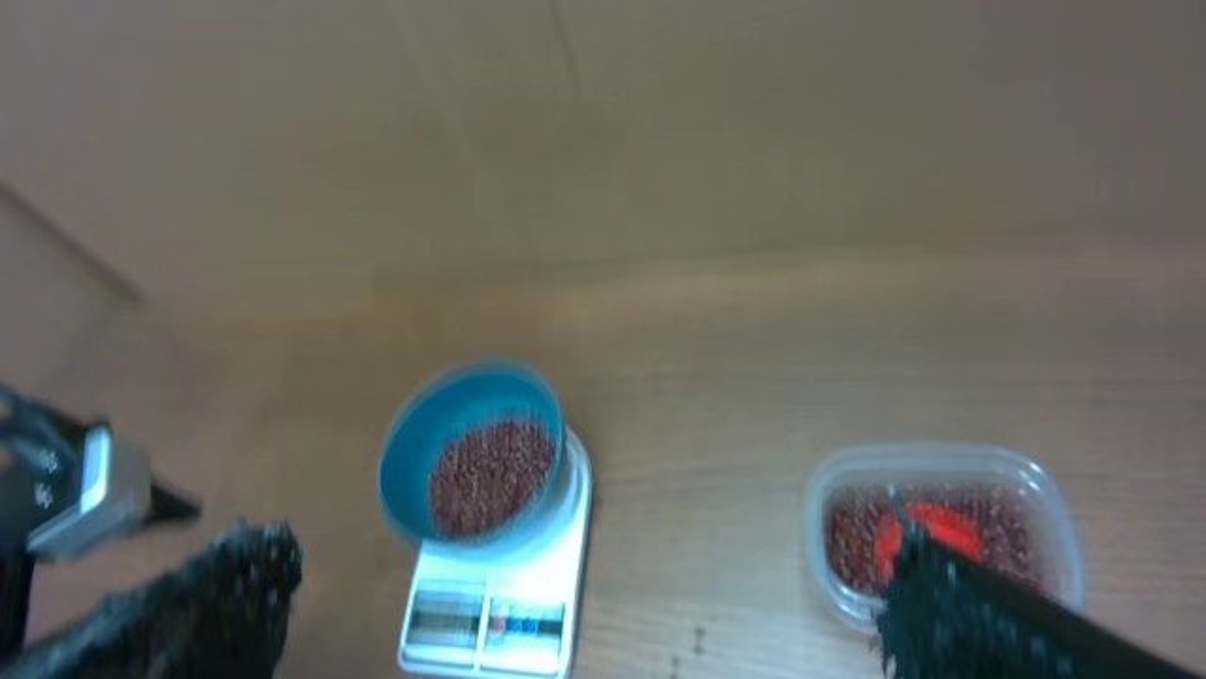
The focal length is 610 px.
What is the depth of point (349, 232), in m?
0.763
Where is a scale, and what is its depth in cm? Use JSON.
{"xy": [492, 602], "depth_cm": 51.2}
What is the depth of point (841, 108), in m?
0.523
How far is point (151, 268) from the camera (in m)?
0.902
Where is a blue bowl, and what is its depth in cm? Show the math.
Position in the image: (487, 393)
Edges: (472, 364), (472, 544)
Size in the image = 544 - 364 = 180 px
Actual size ≈ 15.7 cm
Depth = focal length × actual size / size in the image = 610 × 15.7 / 180 = 53.2 cm
